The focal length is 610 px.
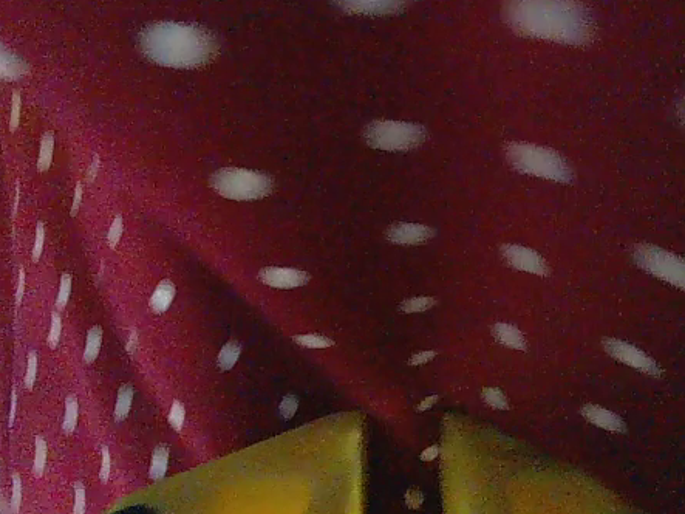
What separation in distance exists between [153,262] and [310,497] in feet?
0.203

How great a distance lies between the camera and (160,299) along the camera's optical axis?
0.118 meters

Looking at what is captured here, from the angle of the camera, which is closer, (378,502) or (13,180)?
(378,502)

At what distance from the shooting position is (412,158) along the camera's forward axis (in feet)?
0.244

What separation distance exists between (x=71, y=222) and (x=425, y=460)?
0.309 feet

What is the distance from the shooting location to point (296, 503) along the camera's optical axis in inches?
2.91

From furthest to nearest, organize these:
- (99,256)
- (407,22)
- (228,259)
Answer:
(99,256), (228,259), (407,22)

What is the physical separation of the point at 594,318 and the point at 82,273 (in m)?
0.112

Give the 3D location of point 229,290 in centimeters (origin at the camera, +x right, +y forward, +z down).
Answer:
(-2.0, 11.1, 0.6)

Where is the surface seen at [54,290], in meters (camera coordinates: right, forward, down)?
(-0.066, 0.145, 0.007)

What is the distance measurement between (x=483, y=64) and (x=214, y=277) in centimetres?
6.6

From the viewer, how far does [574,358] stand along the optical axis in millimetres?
76

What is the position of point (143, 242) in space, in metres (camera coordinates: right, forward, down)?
(-0.037, 0.117, -0.003)

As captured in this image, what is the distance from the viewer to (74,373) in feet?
0.484

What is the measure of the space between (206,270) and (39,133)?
56 millimetres

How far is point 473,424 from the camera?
8.4 cm

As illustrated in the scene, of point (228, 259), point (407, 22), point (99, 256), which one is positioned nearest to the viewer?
point (407, 22)

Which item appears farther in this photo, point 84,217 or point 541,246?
point 84,217

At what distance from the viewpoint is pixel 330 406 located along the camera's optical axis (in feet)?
0.340

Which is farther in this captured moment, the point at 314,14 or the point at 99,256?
the point at 99,256

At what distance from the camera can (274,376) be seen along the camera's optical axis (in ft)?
0.359

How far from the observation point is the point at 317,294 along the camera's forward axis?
0.092m
